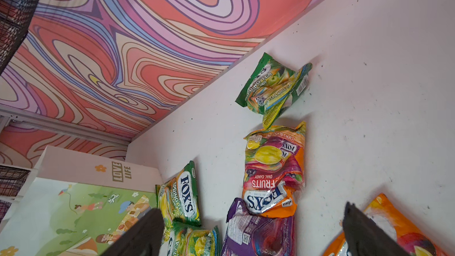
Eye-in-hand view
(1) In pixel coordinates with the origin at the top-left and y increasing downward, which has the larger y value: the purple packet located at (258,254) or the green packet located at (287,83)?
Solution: the purple packet
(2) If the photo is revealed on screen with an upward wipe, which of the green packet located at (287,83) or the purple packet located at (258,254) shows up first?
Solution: the purple packet
